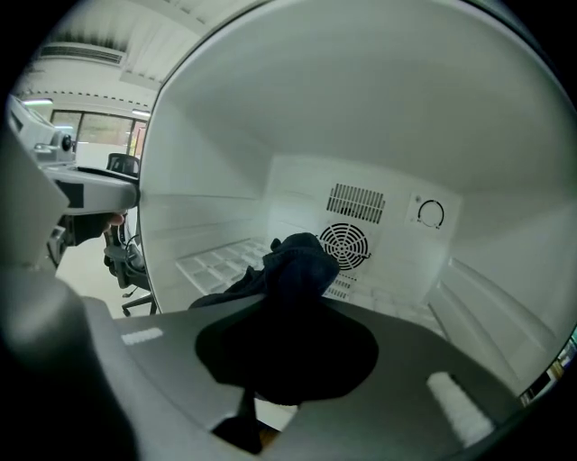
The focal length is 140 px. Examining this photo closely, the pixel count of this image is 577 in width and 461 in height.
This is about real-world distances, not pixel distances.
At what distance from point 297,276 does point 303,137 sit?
0.166m

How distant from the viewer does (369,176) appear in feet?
0.610

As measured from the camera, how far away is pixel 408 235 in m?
0.172

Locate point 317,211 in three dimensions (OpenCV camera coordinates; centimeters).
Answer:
(4.5, -2.9, 23.1)

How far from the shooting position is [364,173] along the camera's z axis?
188 mm

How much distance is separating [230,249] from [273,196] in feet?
0.423

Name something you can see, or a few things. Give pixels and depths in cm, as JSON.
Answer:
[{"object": "cloth", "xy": [302, 261], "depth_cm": 10.4}]

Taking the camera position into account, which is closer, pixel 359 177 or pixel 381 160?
pixel 381 160

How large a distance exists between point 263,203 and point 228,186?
8.9 cm

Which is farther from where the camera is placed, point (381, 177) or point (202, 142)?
point (381, 177)

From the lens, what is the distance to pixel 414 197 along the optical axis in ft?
0.527

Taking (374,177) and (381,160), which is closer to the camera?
(381,160)

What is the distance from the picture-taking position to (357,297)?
0.544 ft

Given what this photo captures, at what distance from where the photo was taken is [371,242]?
0.196 metres

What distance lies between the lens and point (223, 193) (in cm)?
18.5

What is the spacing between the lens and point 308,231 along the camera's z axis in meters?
0.243

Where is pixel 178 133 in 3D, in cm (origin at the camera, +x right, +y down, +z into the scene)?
(-12.1, -10.1, 10.2)

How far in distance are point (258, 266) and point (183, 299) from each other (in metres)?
0.132
